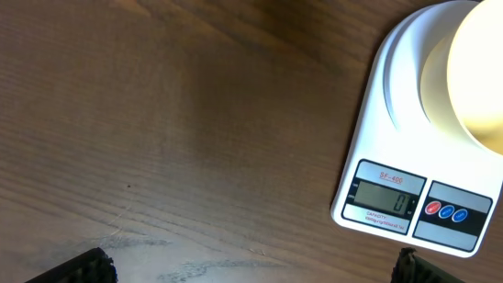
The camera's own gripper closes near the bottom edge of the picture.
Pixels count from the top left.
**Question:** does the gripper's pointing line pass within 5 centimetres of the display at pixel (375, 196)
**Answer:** Nope

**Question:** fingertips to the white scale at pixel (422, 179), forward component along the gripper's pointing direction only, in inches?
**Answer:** 6.4

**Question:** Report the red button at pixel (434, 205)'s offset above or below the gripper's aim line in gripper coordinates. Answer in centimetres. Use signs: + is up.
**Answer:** -7.9

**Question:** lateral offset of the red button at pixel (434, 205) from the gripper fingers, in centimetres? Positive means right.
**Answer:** +16.3

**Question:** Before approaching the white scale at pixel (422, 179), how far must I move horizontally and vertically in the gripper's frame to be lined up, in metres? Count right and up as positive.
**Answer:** +0.149, -0.056

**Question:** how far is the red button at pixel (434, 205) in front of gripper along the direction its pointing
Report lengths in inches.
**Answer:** 6.2

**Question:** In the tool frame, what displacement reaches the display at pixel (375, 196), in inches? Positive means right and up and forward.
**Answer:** +4.2, -2.7, +6.0

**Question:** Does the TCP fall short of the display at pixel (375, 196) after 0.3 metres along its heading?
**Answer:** Nope

